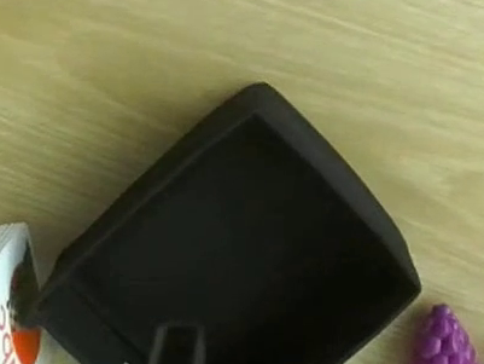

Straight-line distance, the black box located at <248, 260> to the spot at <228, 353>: 6.3 centimetres.
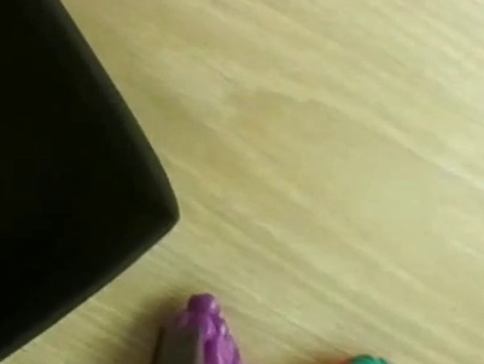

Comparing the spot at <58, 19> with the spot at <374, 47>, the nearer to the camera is the spot at <58, 19>.
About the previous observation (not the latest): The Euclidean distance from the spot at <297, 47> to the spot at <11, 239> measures 18.7 centimetres.
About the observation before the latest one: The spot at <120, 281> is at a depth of 52.7 centimetres.
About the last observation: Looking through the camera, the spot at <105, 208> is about 31.4 centimetres away.
